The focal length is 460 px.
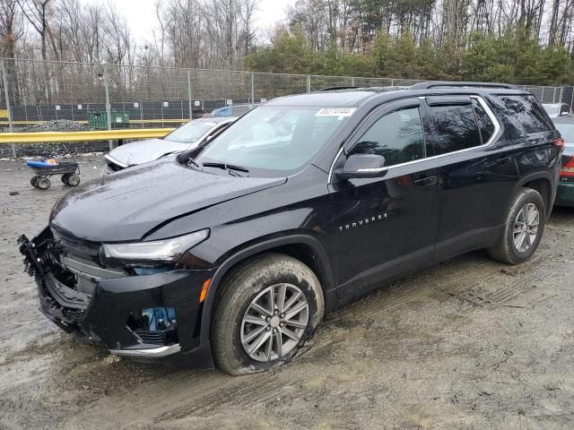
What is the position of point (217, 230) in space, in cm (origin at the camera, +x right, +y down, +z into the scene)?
(-41, 9, 268)

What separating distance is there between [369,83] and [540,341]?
67.3ft

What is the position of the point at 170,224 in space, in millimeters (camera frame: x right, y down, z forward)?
(-666, 54, 2609)

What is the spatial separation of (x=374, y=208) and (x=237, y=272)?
1168 millimetres

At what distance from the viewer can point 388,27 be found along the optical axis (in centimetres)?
4769

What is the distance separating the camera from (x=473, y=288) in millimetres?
4359

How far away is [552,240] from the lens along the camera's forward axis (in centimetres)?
581

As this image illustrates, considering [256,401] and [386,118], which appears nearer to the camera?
[256,401]

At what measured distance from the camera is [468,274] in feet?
15.4

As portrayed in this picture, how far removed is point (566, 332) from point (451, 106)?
2.09 m

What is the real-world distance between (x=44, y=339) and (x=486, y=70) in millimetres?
32700

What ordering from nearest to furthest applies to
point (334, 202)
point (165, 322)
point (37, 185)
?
1. point (165, 322)
2. point (334, 202)
3. point (37, 185)

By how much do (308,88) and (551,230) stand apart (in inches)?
523

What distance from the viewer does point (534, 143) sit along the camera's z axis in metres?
4.66

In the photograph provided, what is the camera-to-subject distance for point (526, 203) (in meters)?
4.70

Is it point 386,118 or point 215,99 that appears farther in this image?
point 215,99

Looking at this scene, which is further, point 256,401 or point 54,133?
point 54,133

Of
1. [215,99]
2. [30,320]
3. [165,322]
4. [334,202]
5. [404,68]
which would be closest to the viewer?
[165,322]

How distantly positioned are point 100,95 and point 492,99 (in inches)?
524

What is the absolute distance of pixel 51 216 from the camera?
3.15 meters

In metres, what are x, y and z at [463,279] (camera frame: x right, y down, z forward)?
(1.77, 0.65, 4.58)

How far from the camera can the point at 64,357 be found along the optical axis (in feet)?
10.6

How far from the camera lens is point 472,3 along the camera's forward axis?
46156mm
